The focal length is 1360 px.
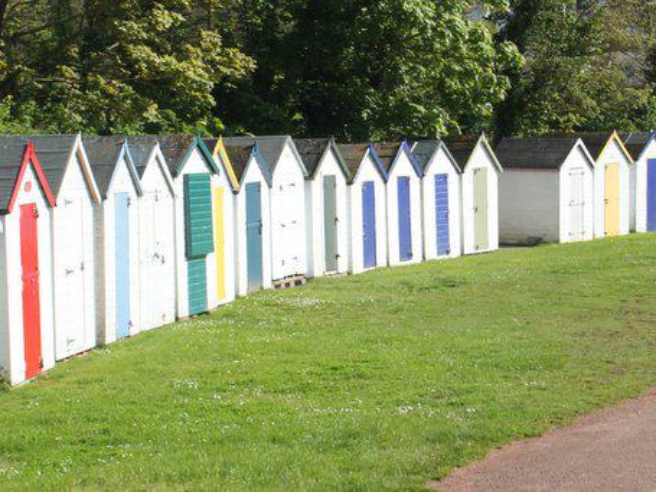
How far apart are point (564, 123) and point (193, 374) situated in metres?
37.1

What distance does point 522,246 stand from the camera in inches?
1285

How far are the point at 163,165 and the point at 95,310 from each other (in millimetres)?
2726

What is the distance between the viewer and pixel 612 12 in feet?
170

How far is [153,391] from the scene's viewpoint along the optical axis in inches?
517

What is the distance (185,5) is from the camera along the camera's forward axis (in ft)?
113

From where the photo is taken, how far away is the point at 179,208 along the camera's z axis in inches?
753

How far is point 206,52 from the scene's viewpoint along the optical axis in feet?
113

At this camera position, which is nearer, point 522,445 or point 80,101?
point 522,445

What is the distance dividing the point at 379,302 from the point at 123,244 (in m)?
4.94

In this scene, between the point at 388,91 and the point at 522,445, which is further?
the point at 388,91

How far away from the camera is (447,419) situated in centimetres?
1139

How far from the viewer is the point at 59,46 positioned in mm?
33386

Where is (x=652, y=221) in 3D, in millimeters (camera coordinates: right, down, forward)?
(8528, -644, 35850)

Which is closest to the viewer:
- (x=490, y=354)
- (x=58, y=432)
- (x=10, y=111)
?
(x=58, y=432)

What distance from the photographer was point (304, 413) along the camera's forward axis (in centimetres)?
1184

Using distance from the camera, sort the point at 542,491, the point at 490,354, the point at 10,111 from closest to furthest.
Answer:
the point at 542,491
the point at 490,354
the point at 10,111

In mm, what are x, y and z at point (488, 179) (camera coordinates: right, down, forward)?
(3635, -1507, 30952)

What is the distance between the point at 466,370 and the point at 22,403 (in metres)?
4.49

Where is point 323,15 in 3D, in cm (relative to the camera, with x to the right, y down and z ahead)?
(-12, -652, 3847)

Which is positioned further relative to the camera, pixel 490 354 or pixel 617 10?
pixel 617 10

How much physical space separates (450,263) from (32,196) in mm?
14251

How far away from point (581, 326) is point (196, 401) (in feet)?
22.0
